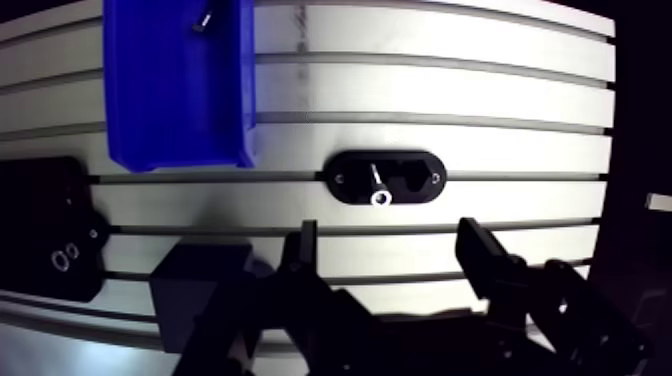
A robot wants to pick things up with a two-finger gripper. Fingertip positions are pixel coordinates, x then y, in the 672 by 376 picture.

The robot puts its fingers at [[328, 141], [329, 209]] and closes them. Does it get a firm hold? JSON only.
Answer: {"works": false, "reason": "slips"}

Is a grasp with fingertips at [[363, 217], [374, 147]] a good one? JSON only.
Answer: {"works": true}

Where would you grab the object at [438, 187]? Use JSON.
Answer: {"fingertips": [[384, 219], [391, 148]]}

